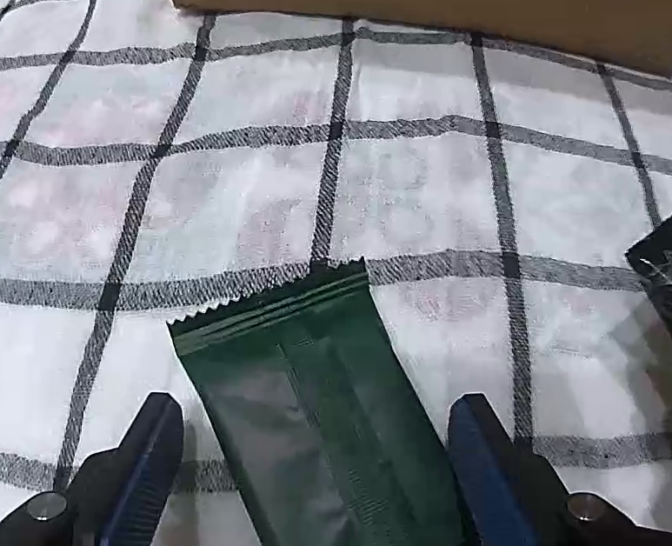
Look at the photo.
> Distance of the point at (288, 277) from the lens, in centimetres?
14.6 centimeters
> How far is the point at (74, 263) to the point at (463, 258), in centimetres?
11.4 centimeters
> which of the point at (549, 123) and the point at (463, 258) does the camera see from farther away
the point at (549, 123)
